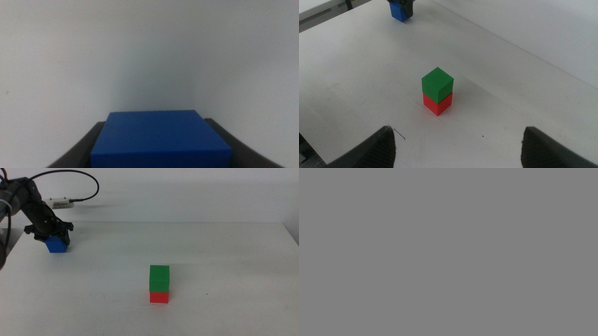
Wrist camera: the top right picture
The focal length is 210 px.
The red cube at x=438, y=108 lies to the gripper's left.
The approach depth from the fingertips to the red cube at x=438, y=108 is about 0.340 metres.
